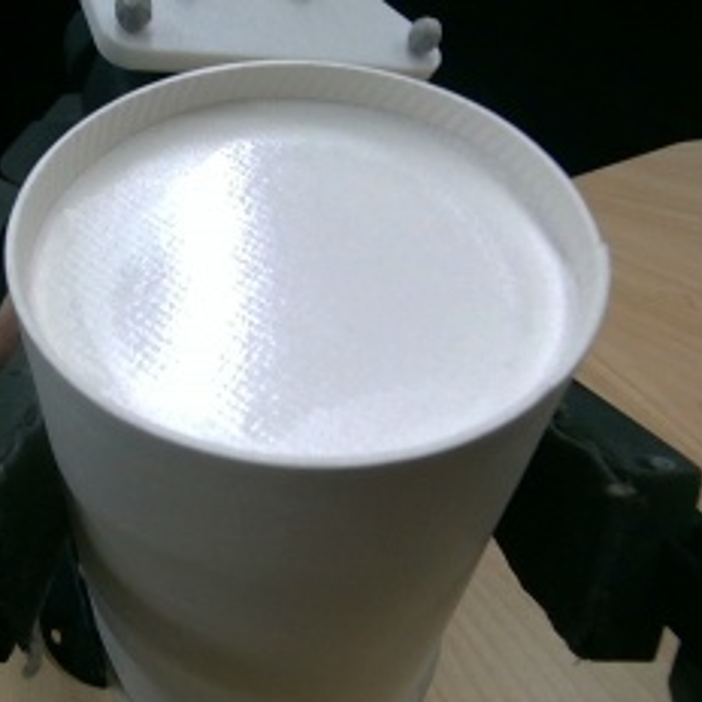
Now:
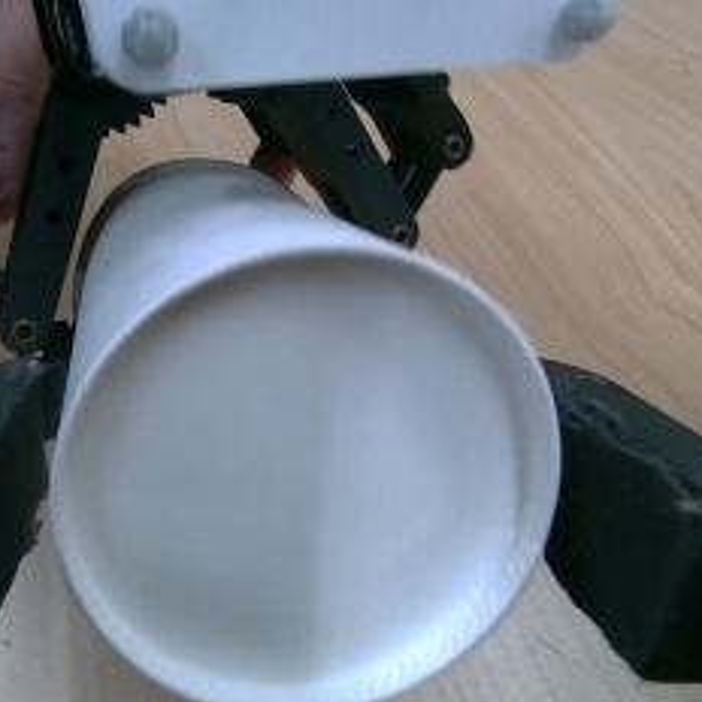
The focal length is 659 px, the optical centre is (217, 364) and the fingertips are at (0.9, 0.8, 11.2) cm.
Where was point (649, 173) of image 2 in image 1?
[670, 396]
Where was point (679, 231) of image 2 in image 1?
out of view
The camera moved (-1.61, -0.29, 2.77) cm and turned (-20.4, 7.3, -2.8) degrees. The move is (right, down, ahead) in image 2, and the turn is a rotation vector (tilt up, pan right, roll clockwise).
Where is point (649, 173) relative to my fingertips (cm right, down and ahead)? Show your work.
Match in image 1: (670, 396)
Lens distortion: small
Without the rotation = (670, 396) rotated by (20.4, -7.3, 2.8) degrees = (574, 181)
Disparity in x = 574 − 649 = -75 px
Pixels from centre = 574 − 217 = 357 px
Depth = (focal length × move right − pixels from centre × move ahead) ÷ disparity = (659 × (-1.61) − 357 × 2.77) ÷ (-75) = (-1060.99 − 988.89) ÷ (-75) = -2049.88 ÷ (-75) = 27.3 cm
Right of the camera ≈ 18.1 cm
Down from the camera ≈ -8.0 cm
Offset = (right, down, depth) − fingertips = (18.1, -8.0, 27.3) − (0.9, 0.8, 11.2) = (17.2, -8.8, 16.1) cm
Between the fingers? no
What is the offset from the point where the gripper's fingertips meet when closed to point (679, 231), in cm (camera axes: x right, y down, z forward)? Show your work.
Match in image 1: out of view, so can't triangulate
Depth by eye ≈ 25.1 cm
Right of the camera ≈ 17.8 cm
Down from the camera ≈ -5.1 cm
Offset = (right, down, depth) − fingertips = (17.8, -5.1, 25.1) − (0.9, 0.8, 11.2) = (16.9, -5.9, 13.9) cm
Between the fingers? no
